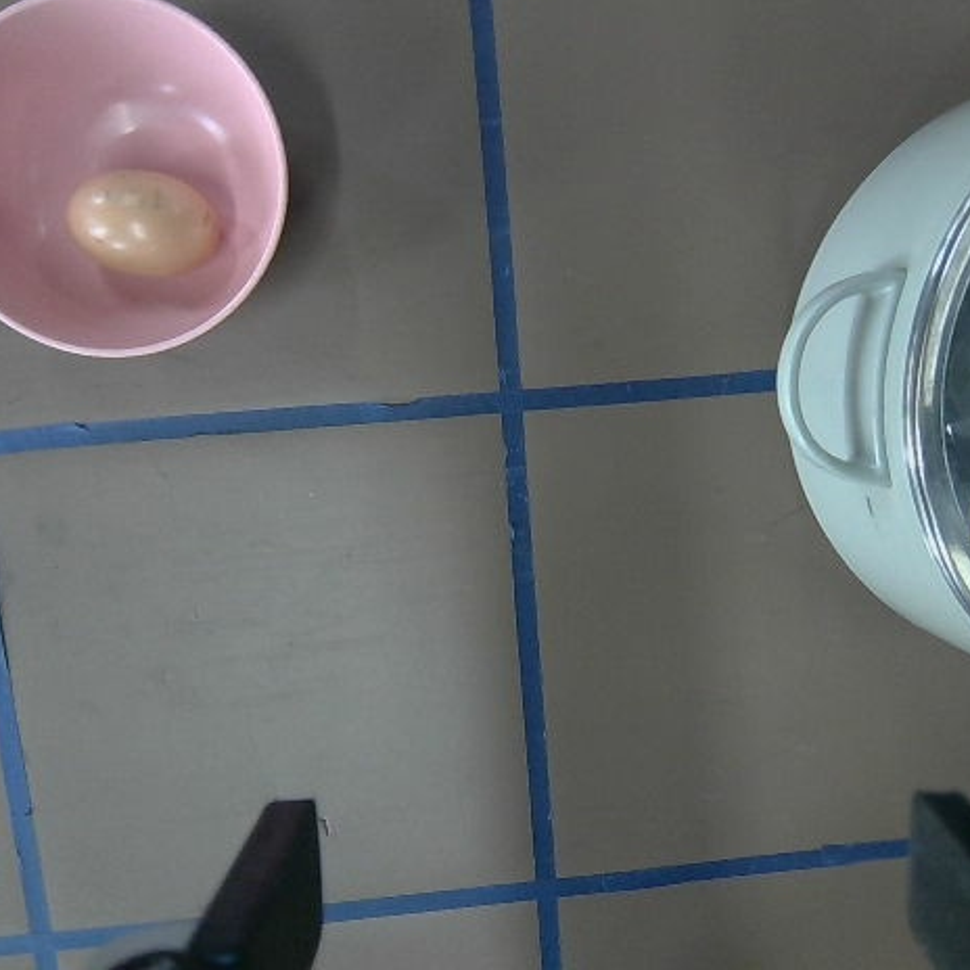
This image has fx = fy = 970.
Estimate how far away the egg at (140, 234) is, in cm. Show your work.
Actual size ≈ 4.3 cm
Opposite edges: (130, 275), (156, 174)
Size in the image = √((156 − 130)² + (275 − 174)²) = 104 px
Depth = focal length × actual size ÷ size in the image = 970 × 4.3 ÷ 104 = 40.1 cm
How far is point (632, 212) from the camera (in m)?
0.428
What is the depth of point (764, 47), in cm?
42.3
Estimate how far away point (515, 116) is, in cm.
41.9
